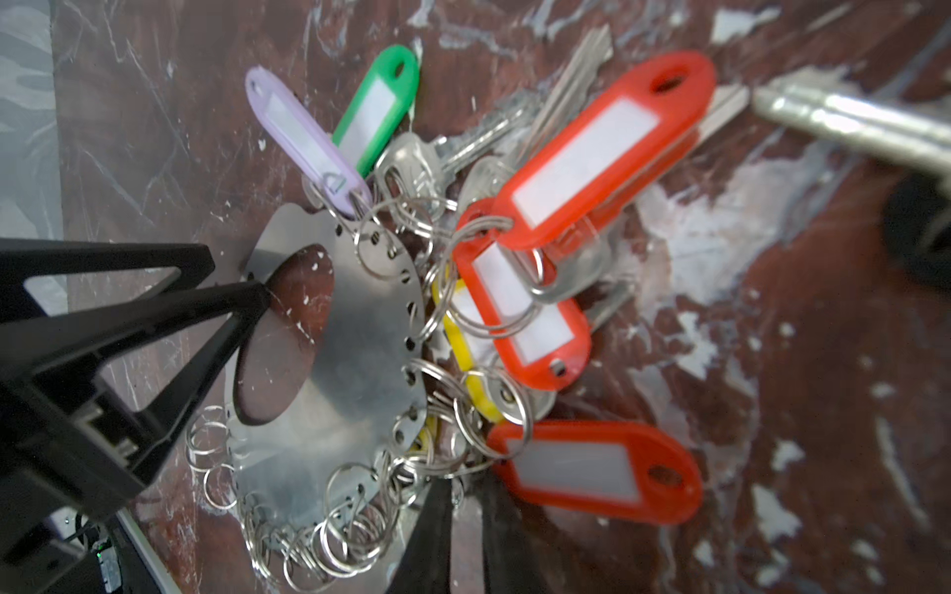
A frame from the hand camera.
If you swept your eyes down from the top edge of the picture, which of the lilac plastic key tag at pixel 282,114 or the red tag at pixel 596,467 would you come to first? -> the lilac plastic key tag
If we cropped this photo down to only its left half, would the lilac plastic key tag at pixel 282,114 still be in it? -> yes
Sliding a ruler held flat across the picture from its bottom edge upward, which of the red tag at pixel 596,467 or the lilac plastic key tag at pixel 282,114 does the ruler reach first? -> the red tag
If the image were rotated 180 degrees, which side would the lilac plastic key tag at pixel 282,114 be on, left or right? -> right
